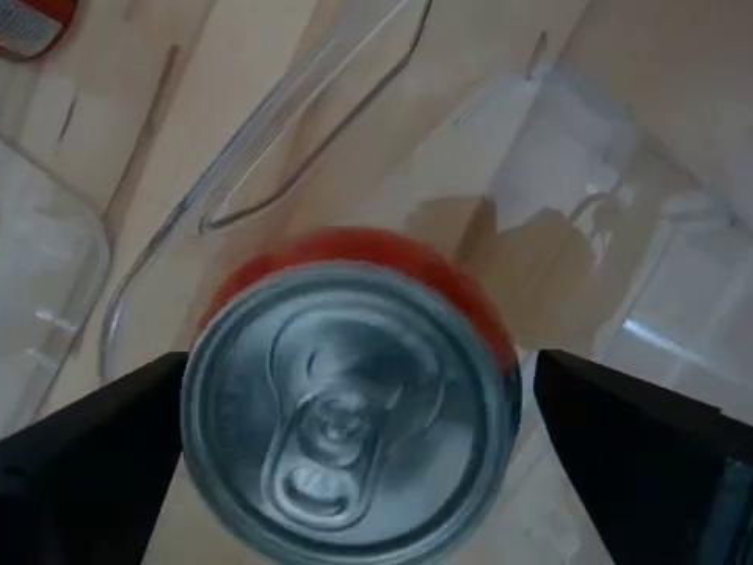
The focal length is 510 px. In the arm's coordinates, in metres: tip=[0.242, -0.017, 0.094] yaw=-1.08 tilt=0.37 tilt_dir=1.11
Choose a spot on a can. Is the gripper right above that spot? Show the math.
Can: pixel (352, 394)
Going straight down, the gripper lands at: (359, 375)
Error right in the picture ≈ 0.002 m
Error up in the picture ≈ 0.001 m
Picture right, in the arm's axes = (cos(yaw), sin(yaw)) = (cos(-1.08), sin(-1.08)) = (0.471, -0.882)
Picture up, in the arm's axes = (-sin(yaw), cos(yaw)) = (0.882, 0.471)
Move = error right × picture right + error up × picture up = 0.002 × (0.471, -0.882) + 0.001 × (0.882, 0.471) = (0.002, -0.001) m
Goal = tip + move = (0.242, -0.017) + (0.002, -0.001) = (0.244, -0.018) m
Distance to move = √(0.002² + (-0.001)²) = 0.002 m
Lined up (within 0.02 m)? 0.002 < 0.02, so yes
